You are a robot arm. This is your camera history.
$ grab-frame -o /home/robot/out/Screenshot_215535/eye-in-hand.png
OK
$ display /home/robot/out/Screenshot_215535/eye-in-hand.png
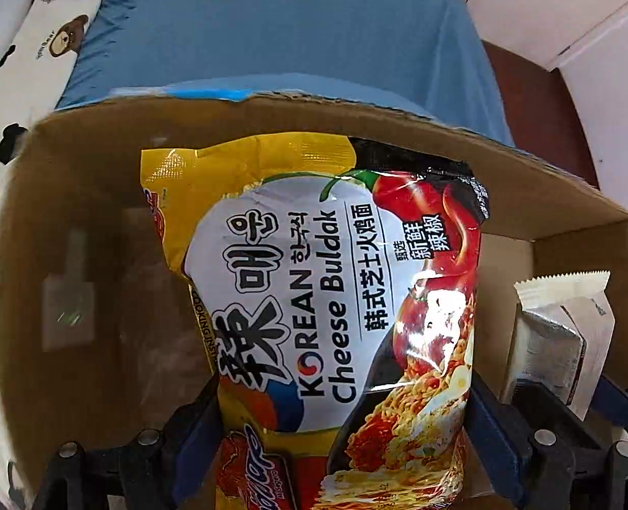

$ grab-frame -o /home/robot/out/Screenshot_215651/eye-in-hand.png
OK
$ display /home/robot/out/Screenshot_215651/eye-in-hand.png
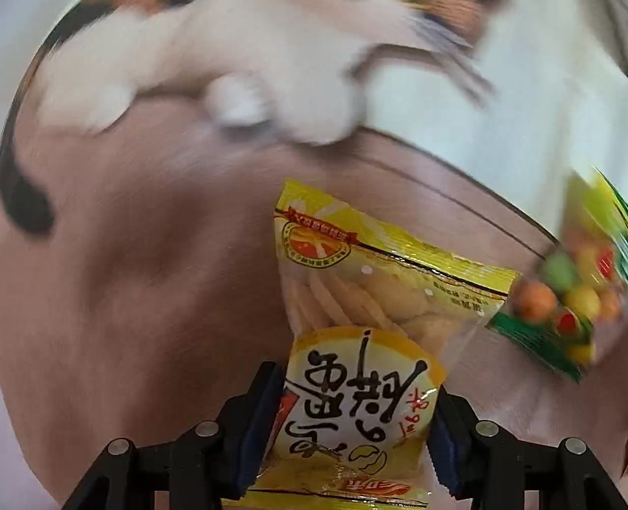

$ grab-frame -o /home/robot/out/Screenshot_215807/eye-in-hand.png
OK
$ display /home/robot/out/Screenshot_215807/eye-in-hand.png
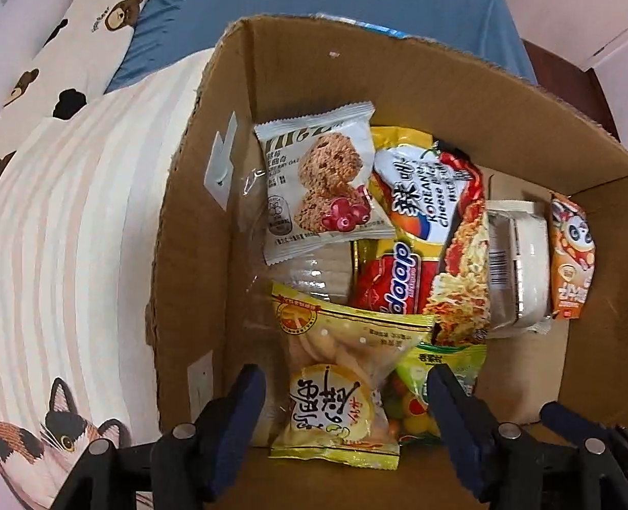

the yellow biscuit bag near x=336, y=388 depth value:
15.6 cm
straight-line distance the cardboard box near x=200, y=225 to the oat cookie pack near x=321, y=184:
7.2 cm
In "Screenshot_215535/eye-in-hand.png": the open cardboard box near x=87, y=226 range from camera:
14.3 cm
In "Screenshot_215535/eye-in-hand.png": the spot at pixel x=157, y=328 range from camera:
17.2 cm
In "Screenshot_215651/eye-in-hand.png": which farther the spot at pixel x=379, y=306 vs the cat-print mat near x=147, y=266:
The cat-print mat near x=147, y=266
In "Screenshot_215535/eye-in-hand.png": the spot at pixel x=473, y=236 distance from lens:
8.6 cm
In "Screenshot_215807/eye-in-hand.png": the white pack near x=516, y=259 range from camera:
19.3 cm
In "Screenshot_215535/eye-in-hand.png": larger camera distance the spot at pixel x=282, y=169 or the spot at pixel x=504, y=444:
The spot at pixel x=282, y=169
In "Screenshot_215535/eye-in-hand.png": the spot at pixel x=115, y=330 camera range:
16.5 cm
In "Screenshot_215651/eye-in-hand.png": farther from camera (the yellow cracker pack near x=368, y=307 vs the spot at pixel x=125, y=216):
The spot at pixel x=125, y=216
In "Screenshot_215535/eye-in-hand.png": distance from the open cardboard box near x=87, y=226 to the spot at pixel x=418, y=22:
90.3 cm
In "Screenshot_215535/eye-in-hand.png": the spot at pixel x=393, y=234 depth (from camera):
8.5 cm
